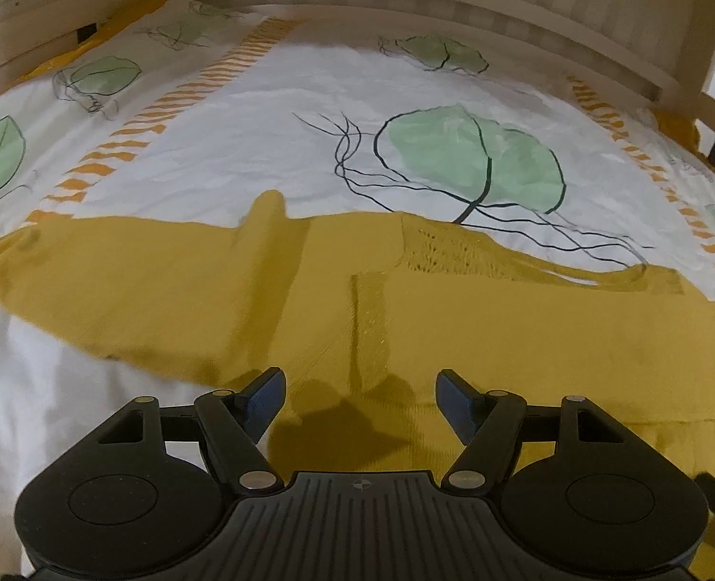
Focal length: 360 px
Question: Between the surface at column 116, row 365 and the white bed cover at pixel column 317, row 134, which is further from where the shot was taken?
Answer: The white bed cover at pixel column 317, row 134.

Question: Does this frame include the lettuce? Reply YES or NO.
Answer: NO.

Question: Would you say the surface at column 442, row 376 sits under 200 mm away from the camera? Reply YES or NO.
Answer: YES.

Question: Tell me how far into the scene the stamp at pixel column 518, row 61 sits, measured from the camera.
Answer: I can't answer that: there isn't a stamp in the photo.

